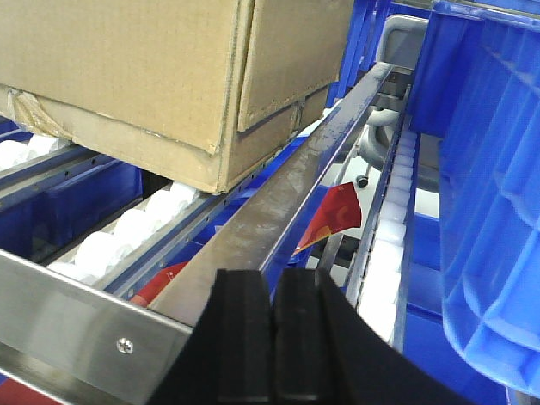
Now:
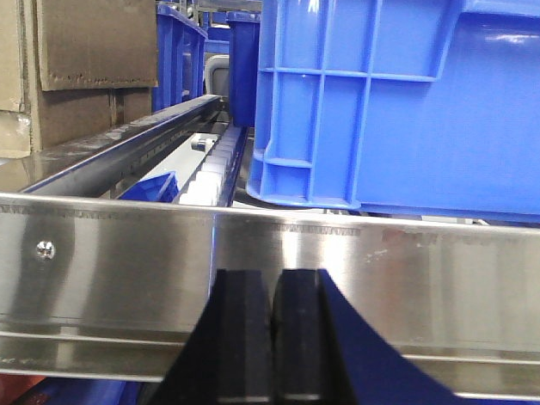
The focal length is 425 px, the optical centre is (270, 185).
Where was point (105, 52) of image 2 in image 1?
[299, 67]
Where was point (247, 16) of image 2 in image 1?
[461, 11]
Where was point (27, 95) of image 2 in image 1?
[224, 136]
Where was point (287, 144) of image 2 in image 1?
[517, 308]
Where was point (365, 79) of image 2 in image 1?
out of view
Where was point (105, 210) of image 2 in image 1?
hidden
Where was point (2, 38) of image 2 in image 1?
[210, 80]
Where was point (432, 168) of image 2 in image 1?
out of view
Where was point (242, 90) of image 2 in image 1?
[430, 94]
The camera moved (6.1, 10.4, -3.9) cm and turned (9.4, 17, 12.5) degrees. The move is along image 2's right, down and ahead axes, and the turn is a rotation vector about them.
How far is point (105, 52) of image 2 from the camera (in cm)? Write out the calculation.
Match in image 1: (299, 67)
Lens distortion: small
Without the rotation = (299, 67) rotated by (-9.4, -17, -12.5) degrees = (154, 147)
Parallax in y = 147 - 52 = 95 px
Pixels from centre = 147 - 185 = -38 px
Depth = (focal length * move down - pixels from centre * move ahead) / parallax = (425 * 10.4 - (-38) * (-3.9)) / 95 = (4420 - 148.2) / 95 = 4271.8 / 95 = 45.0 cm
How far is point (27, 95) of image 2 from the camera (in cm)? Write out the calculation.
Match in image 1: (224, 136)
Lens distortion: small
Without the rotation = (224, 136) rotated by (-9.4, -17, -12.5) degrees = (87, 231)
Parallax in y = 231 - 95 = 136 px
Pixels from centre = 231 - 185 = 46 px
Depth = (focal length * move down - pixels from centre * move ahead) / parallax = (425 * 10.4 - 46 * (-3.9)) / 136 = (4420 - (-179.4)) / 136 = 4599.4 / 136 = 33.8 cm
